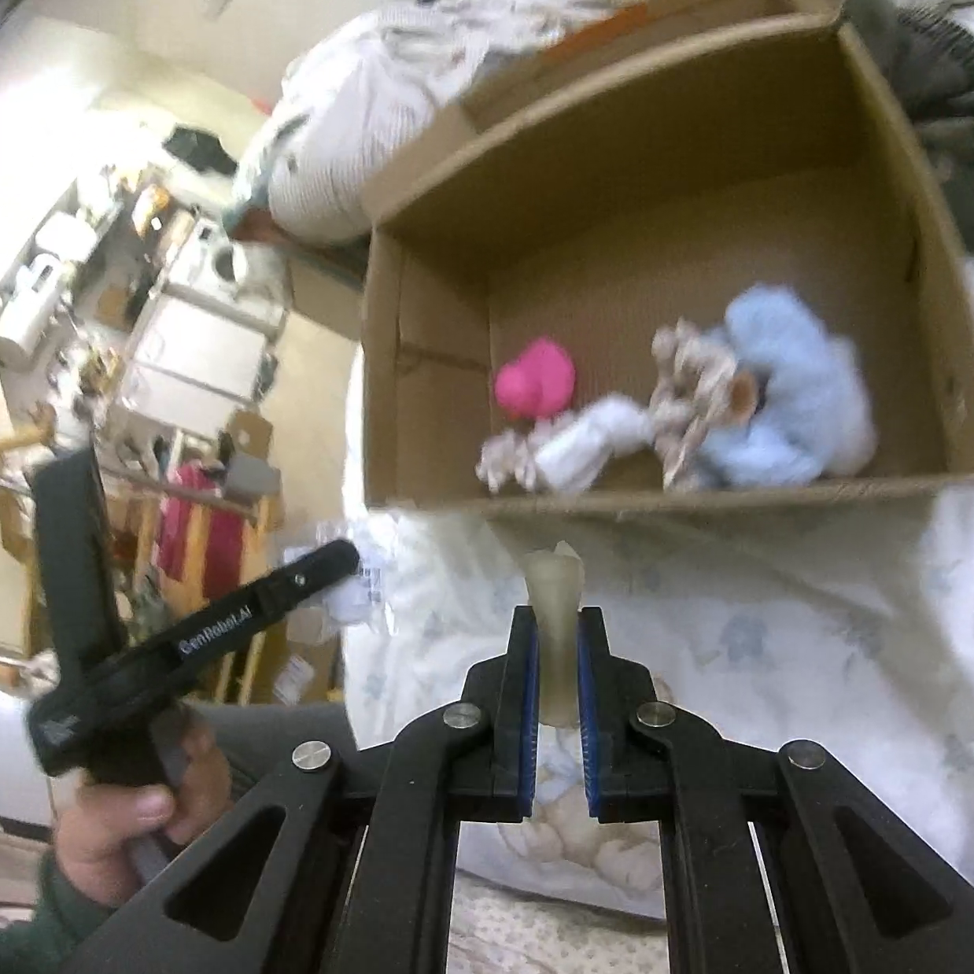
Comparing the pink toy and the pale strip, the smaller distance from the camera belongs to the pale strip.
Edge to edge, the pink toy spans 5.0 cm.
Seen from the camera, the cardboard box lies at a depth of 10.3 cm.
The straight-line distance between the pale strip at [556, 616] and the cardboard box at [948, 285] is 15.9 cm.
